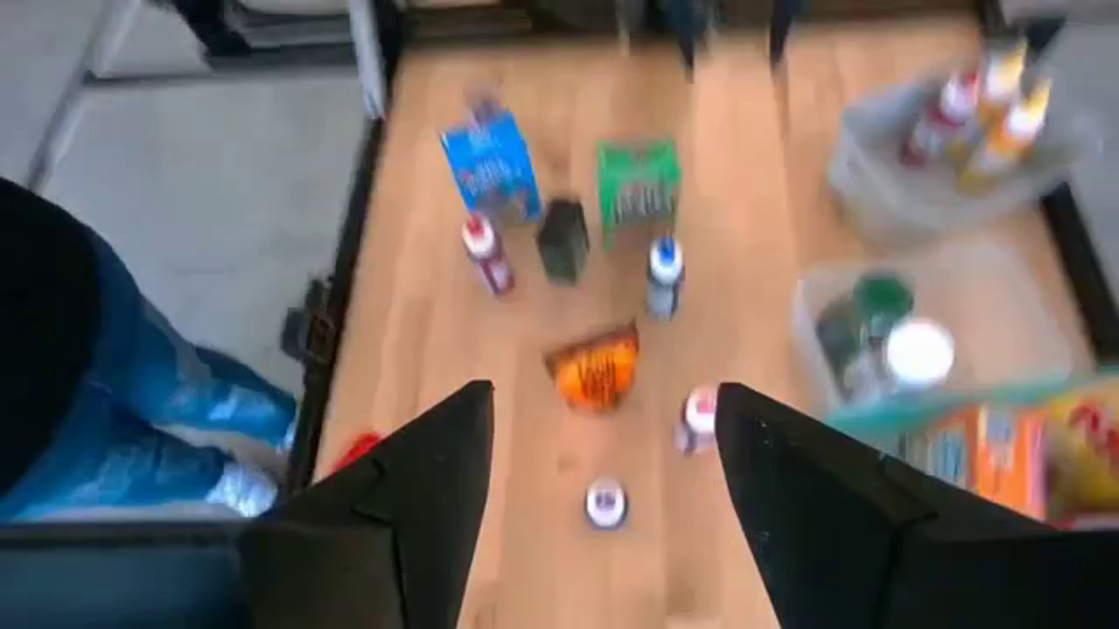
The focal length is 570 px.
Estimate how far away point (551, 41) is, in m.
0.738
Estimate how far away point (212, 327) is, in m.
1.610
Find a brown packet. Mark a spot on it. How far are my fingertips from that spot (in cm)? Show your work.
Where the fingertips would meet: at (612, 406), depth ~ 10.9 cm
Brown packet: at (595, 371), depth ~ 47.5 cm
Forward = object depth - fingertip depth = 47.5 - 10.9 = 36.6 cm
Right of the fingertips ~ 2.1 cm
Down from the fingertips ~ 3.2 cm
Distance = sqrt(forward**2 + right**2 + down**2) = sqrt(36.6**2 + 2.1**2 + 3.2**2) = 36.8 cm
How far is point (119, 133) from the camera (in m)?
1.968
